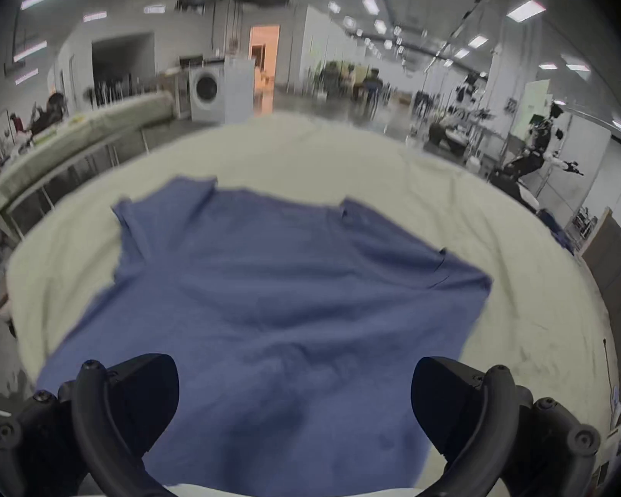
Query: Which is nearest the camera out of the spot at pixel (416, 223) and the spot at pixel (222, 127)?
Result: the spot at pixel (416, 223)
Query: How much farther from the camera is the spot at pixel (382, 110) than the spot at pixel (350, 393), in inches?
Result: around 195.7in
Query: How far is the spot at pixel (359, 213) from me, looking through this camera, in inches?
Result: around 12.9in
